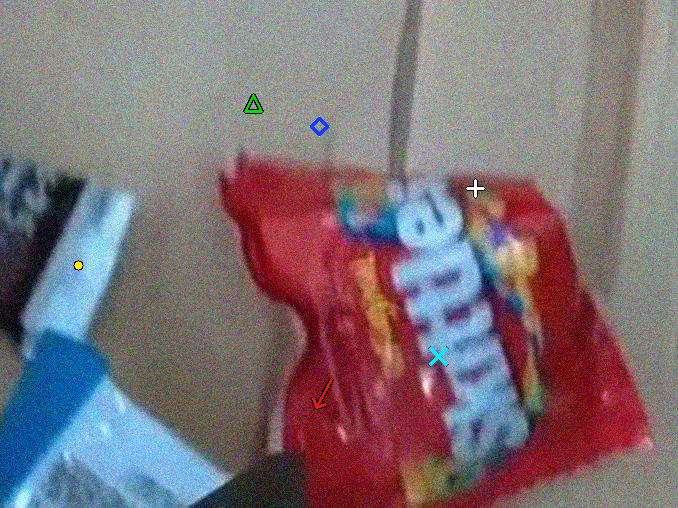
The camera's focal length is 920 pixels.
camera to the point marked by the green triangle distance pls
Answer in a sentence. From where the picture was taken, the point marked by the green triangle is about 0.167 metres away.
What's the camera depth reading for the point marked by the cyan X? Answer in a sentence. From where the picture was taken, the point marked by the cyan X is about 0.147 metres away.
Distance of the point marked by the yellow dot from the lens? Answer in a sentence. The camera is separated from the point marked by the yellow dot by 0.156 metres.
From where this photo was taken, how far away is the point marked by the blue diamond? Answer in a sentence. The depth of the point marked by the blue diamond is 0.169 metres.
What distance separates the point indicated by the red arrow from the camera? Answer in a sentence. Looking through the camera, the point indicated by the red arrow is about 0.151 metres away.
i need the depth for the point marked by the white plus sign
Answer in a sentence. In this image, the depth of the point marked by the white plus sign is roughly 0.151 metres.
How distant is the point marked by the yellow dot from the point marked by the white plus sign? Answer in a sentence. The point marked by the yellow dot lies at a distance from the point marked by the white plus sign of about 0.067 metres.
